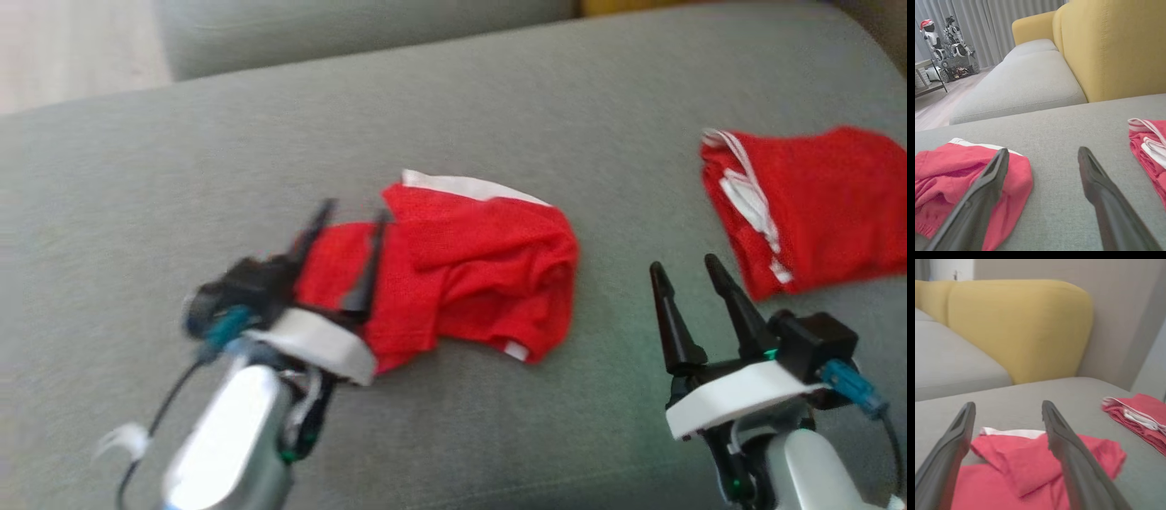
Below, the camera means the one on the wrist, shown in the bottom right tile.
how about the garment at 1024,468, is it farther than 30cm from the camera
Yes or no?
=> no
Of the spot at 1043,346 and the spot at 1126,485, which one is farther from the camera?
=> spot at 1043,346
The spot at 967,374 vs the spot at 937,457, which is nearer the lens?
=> spot at 937,457
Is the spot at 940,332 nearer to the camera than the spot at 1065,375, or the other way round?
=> spot at 1065,375
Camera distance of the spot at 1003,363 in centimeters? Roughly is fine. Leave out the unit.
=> 76
